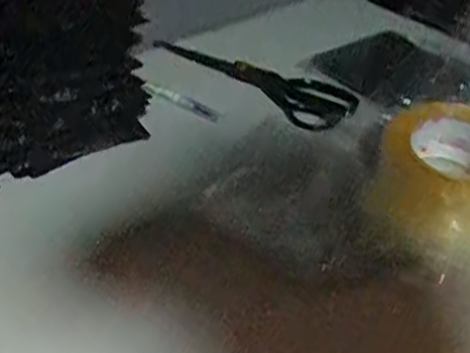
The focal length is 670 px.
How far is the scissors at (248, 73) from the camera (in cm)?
74.2
